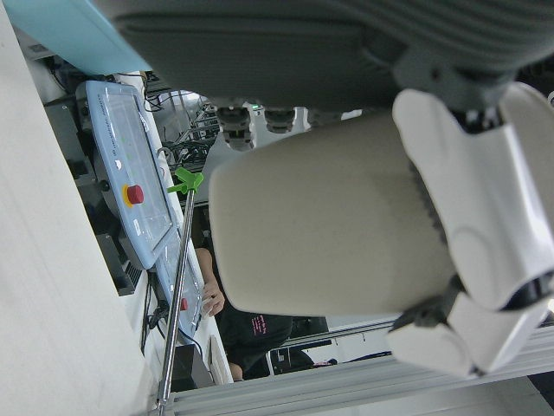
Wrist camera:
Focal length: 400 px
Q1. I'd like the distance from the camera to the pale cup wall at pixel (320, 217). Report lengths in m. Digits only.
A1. 0.109

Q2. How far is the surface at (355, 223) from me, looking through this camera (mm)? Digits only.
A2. 106

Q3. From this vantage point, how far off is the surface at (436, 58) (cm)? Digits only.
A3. 6.7

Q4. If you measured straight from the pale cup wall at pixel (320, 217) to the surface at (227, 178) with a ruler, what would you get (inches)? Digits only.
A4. 1.3

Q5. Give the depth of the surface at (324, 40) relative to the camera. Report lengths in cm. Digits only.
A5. 7.6

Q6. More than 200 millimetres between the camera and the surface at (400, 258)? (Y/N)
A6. N

